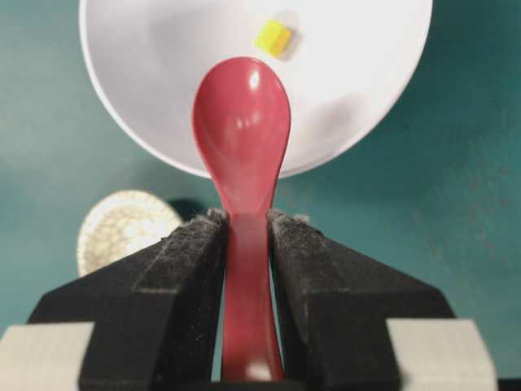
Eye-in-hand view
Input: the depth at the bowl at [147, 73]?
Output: ~0.258 m.
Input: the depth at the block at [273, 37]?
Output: ~0.259 m.
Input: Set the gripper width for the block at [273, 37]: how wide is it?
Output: ~0.014 m.
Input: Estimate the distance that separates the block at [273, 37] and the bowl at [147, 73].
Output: ~0.064 m.
